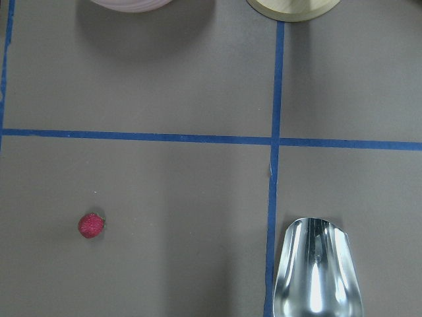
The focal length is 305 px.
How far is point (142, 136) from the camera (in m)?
0.417
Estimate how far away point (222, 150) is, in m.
0.401
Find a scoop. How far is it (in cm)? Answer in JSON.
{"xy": [317, 271], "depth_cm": 35.5}
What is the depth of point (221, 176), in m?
0.399
